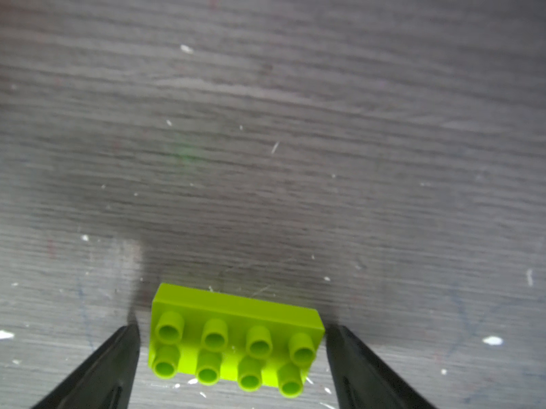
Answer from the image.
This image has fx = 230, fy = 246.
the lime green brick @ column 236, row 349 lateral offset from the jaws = Left: 0.2 cm
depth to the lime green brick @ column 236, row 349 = 8.4 cm
